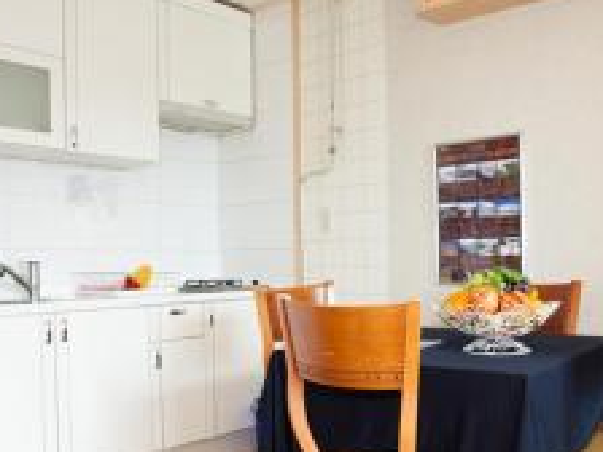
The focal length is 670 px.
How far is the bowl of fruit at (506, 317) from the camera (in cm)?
198.1
